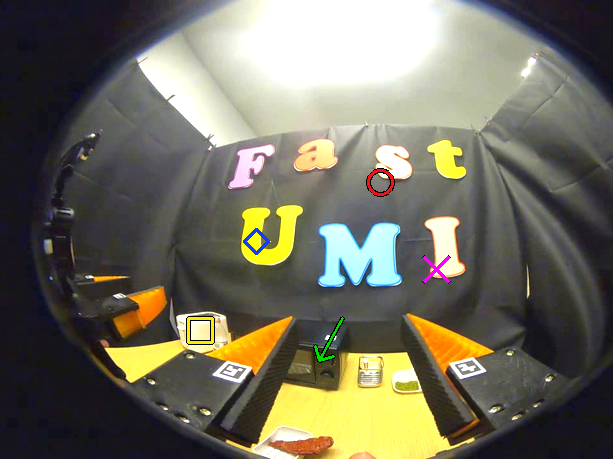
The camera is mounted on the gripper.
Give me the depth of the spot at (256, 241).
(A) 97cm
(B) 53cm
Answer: A
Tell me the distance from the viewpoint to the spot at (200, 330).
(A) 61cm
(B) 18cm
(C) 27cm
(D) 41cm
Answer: A
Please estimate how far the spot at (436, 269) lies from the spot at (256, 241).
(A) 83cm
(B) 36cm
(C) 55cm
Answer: A
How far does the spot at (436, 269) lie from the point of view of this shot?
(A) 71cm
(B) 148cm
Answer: A
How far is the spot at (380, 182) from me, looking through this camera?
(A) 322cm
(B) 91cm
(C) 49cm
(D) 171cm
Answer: B
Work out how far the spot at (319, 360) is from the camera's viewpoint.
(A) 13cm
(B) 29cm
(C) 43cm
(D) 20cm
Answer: C
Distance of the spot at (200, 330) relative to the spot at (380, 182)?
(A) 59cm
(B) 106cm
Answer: B
